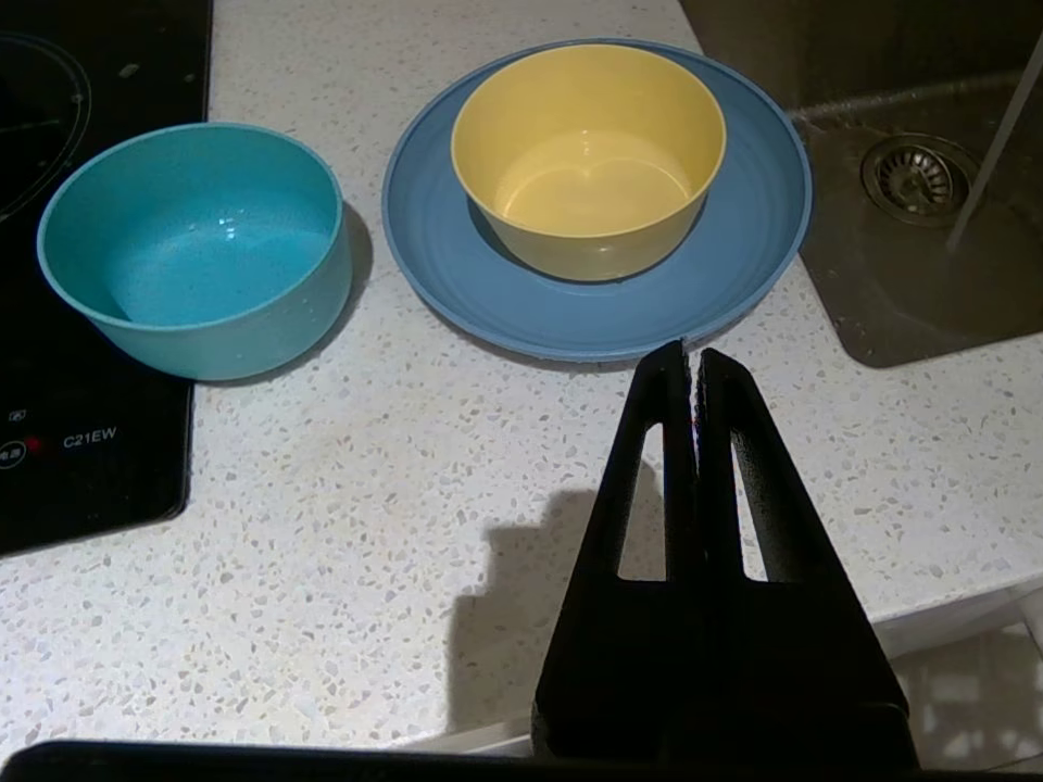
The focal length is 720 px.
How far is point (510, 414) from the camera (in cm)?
31.9
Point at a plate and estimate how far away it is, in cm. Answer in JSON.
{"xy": [554, 318], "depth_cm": 33.4}
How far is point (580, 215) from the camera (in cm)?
36.4
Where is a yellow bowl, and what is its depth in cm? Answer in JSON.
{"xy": [588, 137], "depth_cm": 37.9}
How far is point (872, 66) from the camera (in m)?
0.68
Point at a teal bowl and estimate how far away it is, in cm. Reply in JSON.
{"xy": [192, 242], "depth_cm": 34.4}
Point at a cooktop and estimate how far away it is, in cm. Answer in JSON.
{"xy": [57, 77], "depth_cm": 41.6}
